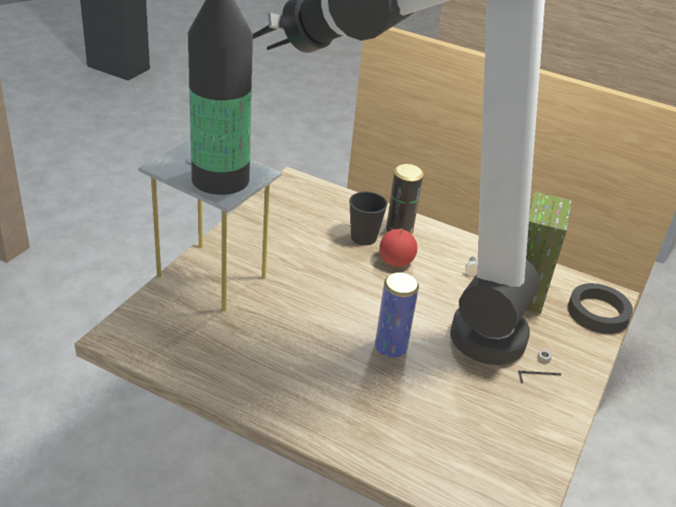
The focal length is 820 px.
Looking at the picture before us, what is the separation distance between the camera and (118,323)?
1.302 metres

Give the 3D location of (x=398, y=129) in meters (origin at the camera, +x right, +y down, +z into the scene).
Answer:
(0.143, -0.293, 1.953)

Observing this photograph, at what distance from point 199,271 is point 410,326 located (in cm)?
39.2

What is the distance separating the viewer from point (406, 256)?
4.732 feet

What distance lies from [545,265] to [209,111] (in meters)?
0.598

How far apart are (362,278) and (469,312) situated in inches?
9.47

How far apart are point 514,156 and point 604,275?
0.873m

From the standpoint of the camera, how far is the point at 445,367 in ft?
4.214

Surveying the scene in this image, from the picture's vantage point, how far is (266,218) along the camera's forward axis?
134.3 centimetres

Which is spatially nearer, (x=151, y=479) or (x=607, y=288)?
(x=607, y=288)

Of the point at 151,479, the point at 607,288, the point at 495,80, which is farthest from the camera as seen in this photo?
the point at 151,479

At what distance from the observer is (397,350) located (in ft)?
4.191

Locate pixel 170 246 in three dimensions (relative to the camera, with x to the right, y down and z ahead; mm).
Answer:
(-512, -21, 2530)

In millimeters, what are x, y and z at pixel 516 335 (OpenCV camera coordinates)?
(283, 129, 1306)

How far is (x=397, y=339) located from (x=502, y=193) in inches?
11.02

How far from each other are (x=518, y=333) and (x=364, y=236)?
1.137ft

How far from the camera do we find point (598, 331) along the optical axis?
137.9 cm

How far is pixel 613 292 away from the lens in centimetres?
143.2

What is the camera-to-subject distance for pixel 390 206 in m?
1.526

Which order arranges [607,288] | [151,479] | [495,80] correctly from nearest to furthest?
[495,80] → [607,288] → [151,479]

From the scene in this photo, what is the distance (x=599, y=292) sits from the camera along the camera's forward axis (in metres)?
1.443

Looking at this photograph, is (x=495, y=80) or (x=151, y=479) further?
(x=151, y=479)
